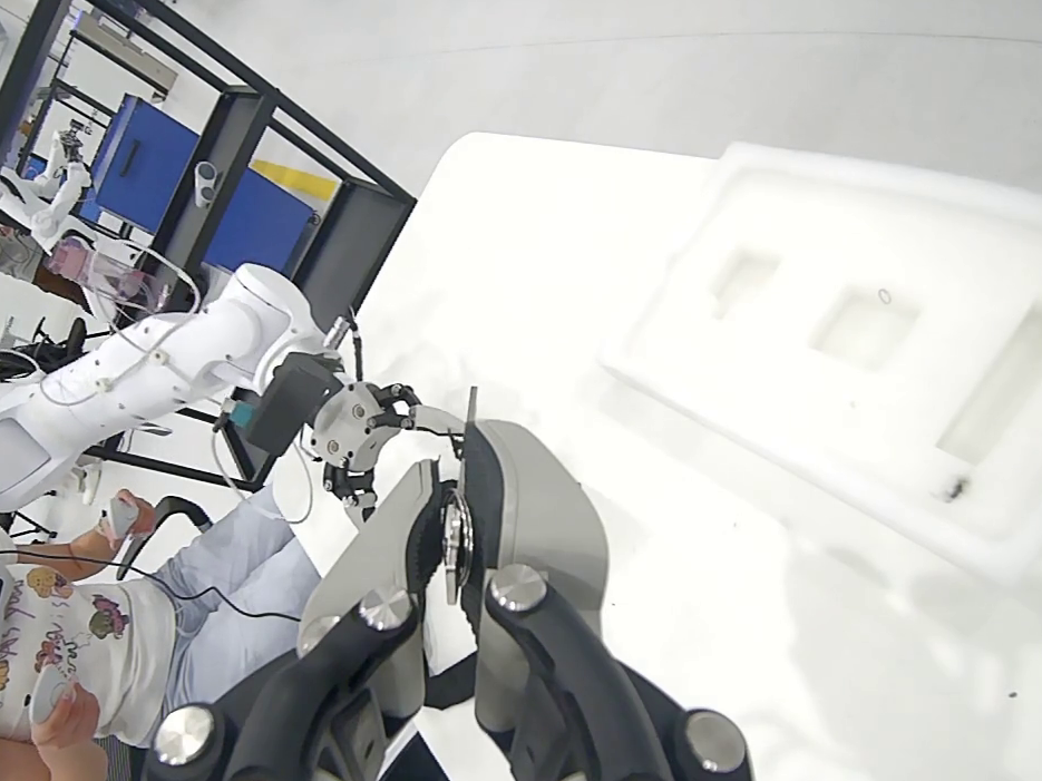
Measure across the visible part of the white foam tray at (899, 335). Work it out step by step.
Real span ≈ 20.7 cm
Edge pixels: (817, 484), (982, 183)
Span in pixels = √((982 − 817)² + (484 − 183)²) = 343 px
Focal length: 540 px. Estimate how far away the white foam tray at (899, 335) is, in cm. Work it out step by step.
Depth = focal length × real span ÷ span in pixels = 540 × 20.7 ÷ 343 = 32.6 cm
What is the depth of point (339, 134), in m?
2.108
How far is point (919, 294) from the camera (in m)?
0.317
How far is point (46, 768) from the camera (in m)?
0.757
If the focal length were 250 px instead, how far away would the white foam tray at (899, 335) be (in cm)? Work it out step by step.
Depth = focal length × real span ÷ span in pixels = 250 × 20.7 ÷ 343 = 15.1 cm
